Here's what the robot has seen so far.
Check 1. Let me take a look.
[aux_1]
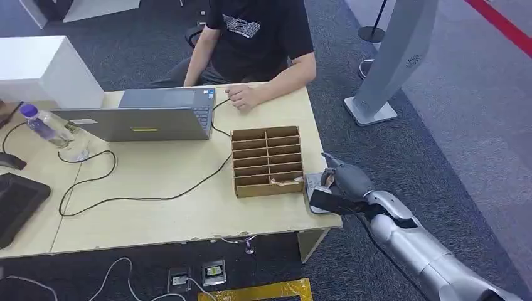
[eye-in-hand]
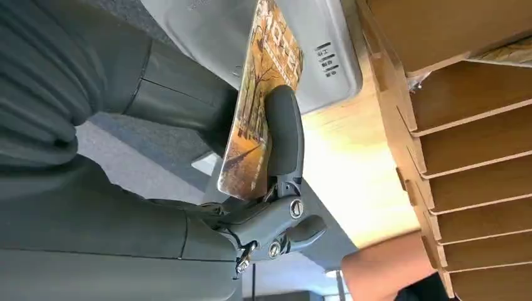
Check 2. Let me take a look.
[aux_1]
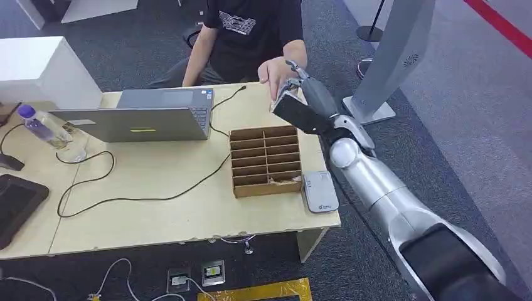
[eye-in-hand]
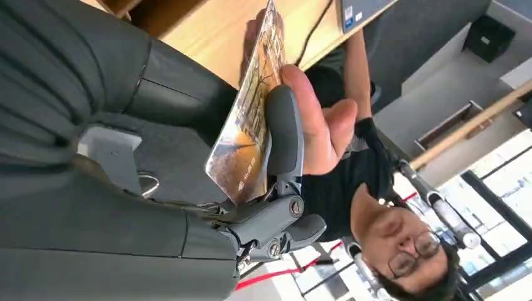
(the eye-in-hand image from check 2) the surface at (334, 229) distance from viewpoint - 80.6 cm
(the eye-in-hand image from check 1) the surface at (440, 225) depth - 16.1 cm
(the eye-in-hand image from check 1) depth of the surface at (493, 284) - 18.0 cm
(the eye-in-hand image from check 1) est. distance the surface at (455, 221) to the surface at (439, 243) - 1.6 cm
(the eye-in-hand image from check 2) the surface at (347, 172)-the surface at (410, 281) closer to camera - The surface at (410, 281)
